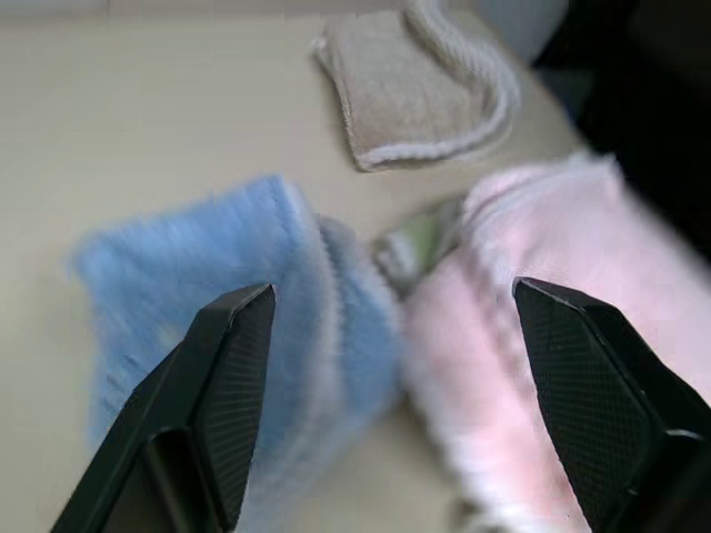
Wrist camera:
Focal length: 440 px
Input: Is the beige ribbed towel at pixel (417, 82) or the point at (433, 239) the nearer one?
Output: The point at (433, 239)
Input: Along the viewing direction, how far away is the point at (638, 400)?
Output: About 6.2 cm
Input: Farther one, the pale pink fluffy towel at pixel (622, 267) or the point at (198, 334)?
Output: The pale pink fluffy towel at pixel (622, 267)
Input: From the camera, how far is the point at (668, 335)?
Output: About 15.1 cm
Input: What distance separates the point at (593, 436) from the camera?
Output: About 7.1 cm
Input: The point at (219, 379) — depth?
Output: About 6.6 cm
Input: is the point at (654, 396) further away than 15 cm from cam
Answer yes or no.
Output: No
